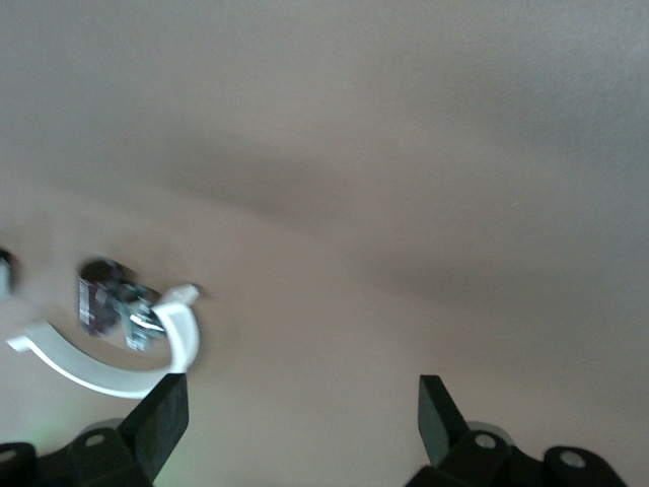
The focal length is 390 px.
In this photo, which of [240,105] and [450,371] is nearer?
[240,105]

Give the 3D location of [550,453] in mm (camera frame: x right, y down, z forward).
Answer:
(56, 52, 98)

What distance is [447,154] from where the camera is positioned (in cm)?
22.8

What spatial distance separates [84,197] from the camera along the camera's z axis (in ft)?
0.930

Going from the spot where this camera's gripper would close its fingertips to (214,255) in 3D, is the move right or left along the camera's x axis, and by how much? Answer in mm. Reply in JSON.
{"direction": "left", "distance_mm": 74}

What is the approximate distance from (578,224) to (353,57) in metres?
0.167

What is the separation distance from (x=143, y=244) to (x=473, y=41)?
0.257m

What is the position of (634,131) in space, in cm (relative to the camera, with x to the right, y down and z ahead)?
(16.3, -6.2, 20.7)

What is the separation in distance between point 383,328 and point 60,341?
12.01 inches

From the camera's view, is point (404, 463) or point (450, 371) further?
point (404, 463)

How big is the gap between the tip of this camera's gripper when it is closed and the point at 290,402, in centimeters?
22.1

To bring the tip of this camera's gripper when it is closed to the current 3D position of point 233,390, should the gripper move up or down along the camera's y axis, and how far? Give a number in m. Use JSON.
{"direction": "down", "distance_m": 0.073}

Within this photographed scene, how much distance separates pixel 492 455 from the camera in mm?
98

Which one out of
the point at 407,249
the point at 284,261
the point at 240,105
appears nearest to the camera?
the point at 240,105

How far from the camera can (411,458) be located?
0.386 metres

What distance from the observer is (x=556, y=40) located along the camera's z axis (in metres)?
0.192

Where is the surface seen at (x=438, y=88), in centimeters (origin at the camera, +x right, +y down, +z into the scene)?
(6.0, -8.6, 21.1)

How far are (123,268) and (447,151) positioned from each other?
0.259 meters

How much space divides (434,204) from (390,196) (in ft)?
0.091

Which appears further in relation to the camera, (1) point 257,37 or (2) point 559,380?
(2) point 559,380

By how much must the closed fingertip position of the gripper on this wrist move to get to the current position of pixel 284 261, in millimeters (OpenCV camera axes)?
(-21, -53, 121)

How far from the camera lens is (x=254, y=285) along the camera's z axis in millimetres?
301

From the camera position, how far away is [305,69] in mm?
217

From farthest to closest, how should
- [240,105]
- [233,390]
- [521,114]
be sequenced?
[233,390]
[240,105]
[521,114]

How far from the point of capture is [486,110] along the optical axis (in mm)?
213

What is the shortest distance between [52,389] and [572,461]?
1.616ft

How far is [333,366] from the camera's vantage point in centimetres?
33.4
